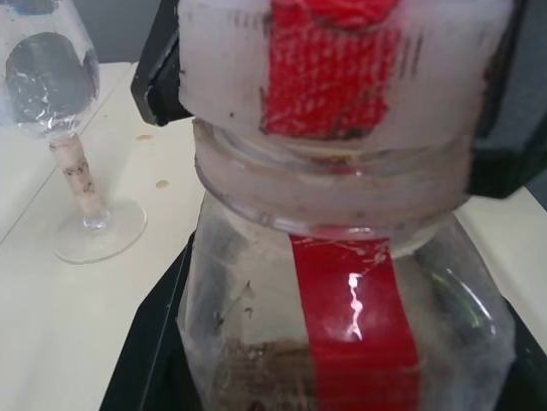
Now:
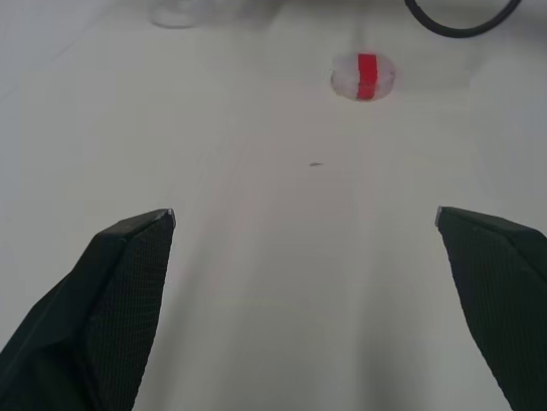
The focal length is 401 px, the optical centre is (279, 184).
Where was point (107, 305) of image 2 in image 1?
on the gripper
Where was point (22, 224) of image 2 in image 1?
out of view
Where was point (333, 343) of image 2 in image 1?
out of view
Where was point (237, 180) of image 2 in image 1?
out of view
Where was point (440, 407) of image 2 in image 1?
out of view
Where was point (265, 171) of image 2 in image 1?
out of view
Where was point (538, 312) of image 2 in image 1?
on the gripper
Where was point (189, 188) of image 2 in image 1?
out of view
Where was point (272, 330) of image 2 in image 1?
out of view
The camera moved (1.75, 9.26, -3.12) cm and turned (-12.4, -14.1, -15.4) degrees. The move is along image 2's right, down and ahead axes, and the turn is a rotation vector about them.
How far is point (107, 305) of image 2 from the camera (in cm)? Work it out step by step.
Same point in image 1: it moves with the camera, so can't triangulate
Depth ≈ 6.5 cm
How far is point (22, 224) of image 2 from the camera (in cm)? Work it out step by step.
Same point in image 1: out of view, so can't triangulate
Depth ≈ 20.1 cm
